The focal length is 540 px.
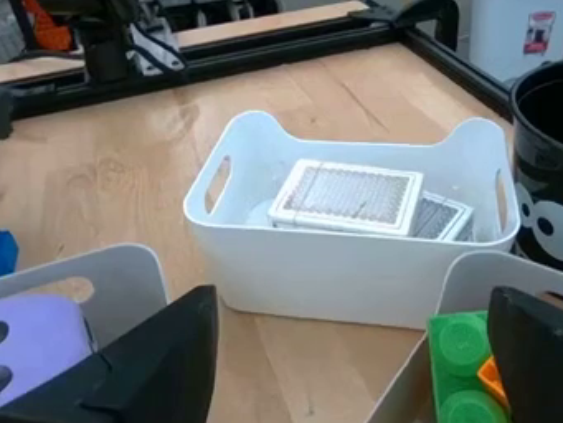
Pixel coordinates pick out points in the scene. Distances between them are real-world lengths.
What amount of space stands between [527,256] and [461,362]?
0.505ft

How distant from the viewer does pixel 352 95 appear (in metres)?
0.587

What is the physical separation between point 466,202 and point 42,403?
1.158 feet

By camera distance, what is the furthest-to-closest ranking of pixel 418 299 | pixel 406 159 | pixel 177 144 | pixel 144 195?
pixel 177 144, pixel 144 195, pixel 406 159, pixel 418 299

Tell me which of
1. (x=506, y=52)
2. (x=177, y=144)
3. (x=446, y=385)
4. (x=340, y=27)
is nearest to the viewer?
(x=446, y=385)

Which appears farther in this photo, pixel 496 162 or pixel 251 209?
pixel 251 209

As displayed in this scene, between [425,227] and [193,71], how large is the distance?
39.5 cm

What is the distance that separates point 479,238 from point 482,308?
0.081m

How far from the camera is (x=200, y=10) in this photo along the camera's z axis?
85.58 inches

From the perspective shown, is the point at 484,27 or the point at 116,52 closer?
the point at 116,52

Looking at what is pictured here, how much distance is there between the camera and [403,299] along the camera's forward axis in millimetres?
310

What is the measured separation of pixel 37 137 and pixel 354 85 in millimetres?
348

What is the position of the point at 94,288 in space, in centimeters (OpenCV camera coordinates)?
(-10.4, 4.3, 30.4)

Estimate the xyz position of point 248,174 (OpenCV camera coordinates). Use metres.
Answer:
(-0.024, -0.028, 0.409)

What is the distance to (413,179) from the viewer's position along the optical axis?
35.0 centimetres

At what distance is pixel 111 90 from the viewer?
0.622m

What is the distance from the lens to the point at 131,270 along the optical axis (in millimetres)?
302

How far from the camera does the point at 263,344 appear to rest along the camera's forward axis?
1.095 ft

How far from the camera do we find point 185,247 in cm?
41.4

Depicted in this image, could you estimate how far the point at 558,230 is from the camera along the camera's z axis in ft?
1.001

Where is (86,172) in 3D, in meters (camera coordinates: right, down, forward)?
(-0.182, -0.036, 0.511)

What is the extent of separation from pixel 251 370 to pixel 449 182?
0.196 metres

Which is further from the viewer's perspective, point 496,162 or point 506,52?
point 506,52
